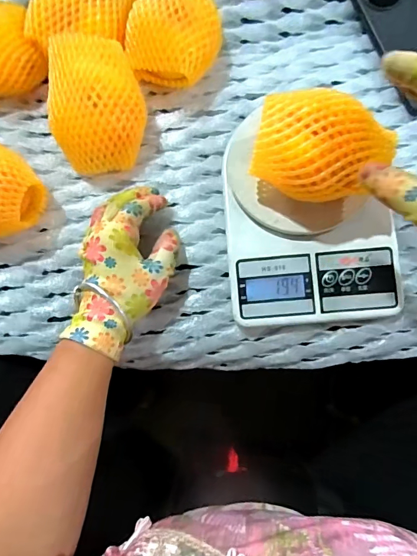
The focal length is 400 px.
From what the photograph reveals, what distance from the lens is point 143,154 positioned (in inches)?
16.63

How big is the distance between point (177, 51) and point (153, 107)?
6.4 cm

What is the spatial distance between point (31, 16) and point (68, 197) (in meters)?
0.175

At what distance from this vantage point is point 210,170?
41.8 centimetres

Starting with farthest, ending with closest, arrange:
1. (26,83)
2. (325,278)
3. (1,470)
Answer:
(26,83)
(325,278)
(1,470)

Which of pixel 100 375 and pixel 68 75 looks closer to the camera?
pixel 100 375

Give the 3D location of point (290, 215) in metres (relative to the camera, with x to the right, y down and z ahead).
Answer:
(0.074, -0.057, 0.368)

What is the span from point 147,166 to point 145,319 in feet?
0.523

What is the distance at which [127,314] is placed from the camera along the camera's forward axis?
1.142 feet

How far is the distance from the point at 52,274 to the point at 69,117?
150mm

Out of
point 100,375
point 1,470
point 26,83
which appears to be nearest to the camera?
point 1,470

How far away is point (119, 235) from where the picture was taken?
1.136 feet

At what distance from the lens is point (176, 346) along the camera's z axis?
1.272ft

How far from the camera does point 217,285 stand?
15.36 inches

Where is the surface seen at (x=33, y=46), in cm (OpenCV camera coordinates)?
(-17.7, -23.4, 41.2)

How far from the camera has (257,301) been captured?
1.212 ft

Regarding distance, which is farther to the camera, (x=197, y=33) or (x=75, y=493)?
(x=197, y=33)

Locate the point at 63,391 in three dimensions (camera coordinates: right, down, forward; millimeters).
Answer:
(-113, 89, 313)

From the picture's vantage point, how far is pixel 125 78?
0.382 metres

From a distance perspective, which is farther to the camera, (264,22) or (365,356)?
(264,22)

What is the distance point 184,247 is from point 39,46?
0.251m

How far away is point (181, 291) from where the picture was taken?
0.391m

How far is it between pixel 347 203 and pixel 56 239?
0.286m
